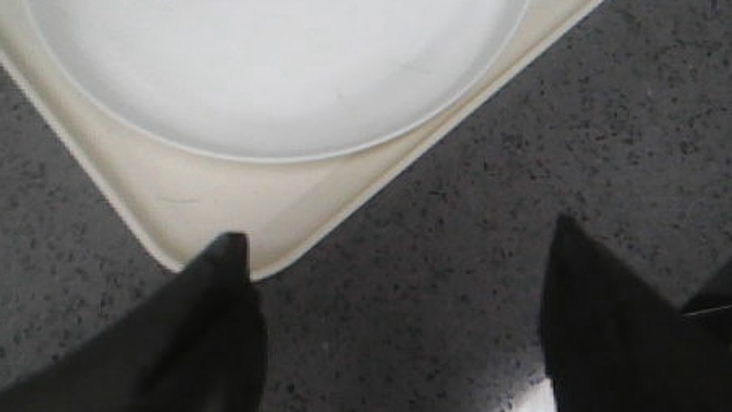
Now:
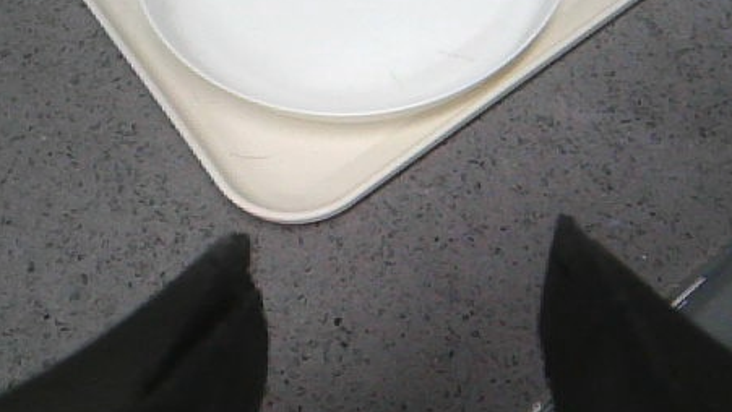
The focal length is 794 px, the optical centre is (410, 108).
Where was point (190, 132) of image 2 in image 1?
[108, 177]
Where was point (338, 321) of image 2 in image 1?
[291, 388]
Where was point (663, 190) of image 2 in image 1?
[641, 219]
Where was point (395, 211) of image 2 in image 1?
[349, 256]
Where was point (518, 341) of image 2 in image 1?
[488, 402]
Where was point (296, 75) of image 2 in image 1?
[227, 96]
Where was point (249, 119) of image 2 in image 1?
[176, 151]
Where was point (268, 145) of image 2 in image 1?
[201, 183]
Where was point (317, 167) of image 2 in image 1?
[258, 208]
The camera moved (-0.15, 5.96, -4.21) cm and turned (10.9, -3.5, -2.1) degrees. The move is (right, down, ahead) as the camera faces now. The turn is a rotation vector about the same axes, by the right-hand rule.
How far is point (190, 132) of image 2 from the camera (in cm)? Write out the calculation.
Match in image 1: (108, 177)
Lens distortion: small
Without the rotation = (108, 177) rotated by (-10.9, 3.5, 2.1) degrees = (148, 320)
Parallax in y = 320 - 132 = 188 px
Pixels from centre = 320 - 108 = 212 px
Depth = (focal length * move down - pixels from centre * move ahead) / parallax = (794 * 5.96 - 212 * (-4.21)) / 188 = (4732.24 - (-892.52)) / 188 = 5624.76 / 188 = 29.9 cm
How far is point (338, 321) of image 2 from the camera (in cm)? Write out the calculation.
Match in image 1: (291, 388)
Lens distortion: small
Without the rotation = (291, 388) rotated by (-10.9, 3.5, 2.1) degrees = (318, 565)
Parallax in y = 565 - 321 = 244 px
Pixels from centre = 565 - 108 = 457 px
Depth = (focal length * move down - pixels from centre * move ahead) / parallax = (794 * 5.96 - 457 * (-4.21)) / 244 = (4732.24 - (-1923.97)) / 244 = 6656.21 / 244 = 27.3 cm
